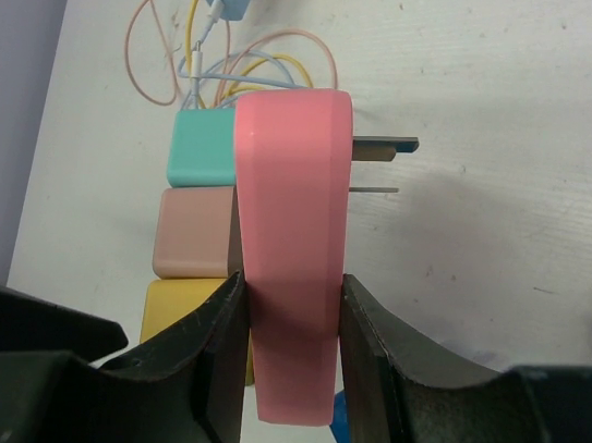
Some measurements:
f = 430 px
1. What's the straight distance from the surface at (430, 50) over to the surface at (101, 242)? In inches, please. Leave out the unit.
16.1
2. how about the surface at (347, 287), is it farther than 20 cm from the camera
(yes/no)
no
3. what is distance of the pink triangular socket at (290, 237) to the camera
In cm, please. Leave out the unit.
12.1
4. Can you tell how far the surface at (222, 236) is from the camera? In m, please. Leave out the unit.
0.173
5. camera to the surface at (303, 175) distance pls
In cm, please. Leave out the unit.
11.0
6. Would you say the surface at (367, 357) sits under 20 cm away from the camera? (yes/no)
yes
